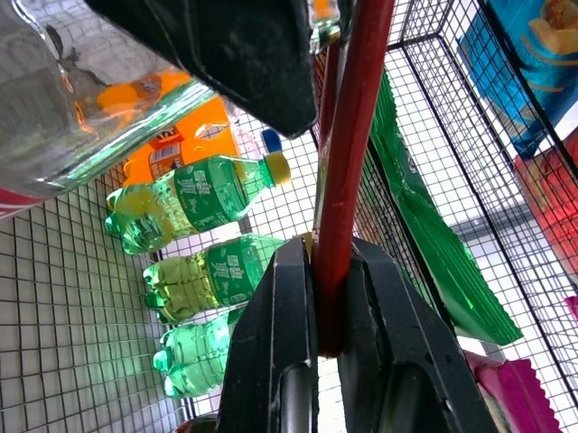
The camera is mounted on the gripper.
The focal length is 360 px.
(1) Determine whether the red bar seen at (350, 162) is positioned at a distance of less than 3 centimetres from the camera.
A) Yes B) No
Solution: B)
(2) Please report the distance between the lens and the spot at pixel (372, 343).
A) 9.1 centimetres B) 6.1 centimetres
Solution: B)
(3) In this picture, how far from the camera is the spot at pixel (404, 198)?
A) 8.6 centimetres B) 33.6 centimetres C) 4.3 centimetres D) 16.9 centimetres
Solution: D)
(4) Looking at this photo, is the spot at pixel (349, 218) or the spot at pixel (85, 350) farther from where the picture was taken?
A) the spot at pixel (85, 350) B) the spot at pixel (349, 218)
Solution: A)
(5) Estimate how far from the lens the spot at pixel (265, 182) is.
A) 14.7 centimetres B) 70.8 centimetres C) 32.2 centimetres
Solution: C)
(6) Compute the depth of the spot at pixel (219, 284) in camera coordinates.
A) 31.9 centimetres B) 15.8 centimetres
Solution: A)
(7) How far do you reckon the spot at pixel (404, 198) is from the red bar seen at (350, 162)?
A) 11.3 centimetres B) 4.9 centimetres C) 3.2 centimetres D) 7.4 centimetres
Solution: A)
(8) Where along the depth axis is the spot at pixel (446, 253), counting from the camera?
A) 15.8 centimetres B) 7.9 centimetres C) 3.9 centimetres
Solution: A)
